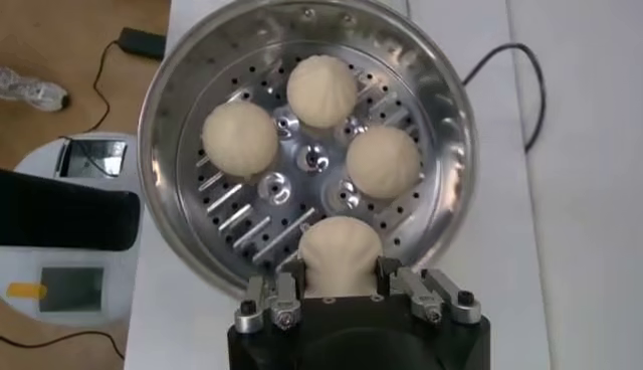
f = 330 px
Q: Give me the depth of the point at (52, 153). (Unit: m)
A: About 0.990 m.
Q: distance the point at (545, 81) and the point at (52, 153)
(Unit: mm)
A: Straight line: 1267 mm.
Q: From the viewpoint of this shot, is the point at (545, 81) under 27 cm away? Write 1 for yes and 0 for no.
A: 0
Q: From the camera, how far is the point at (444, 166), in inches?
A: Around 12.5 in.
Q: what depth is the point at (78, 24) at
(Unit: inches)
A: Maybe 52.7 in.
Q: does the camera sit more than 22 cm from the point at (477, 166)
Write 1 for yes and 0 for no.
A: 1
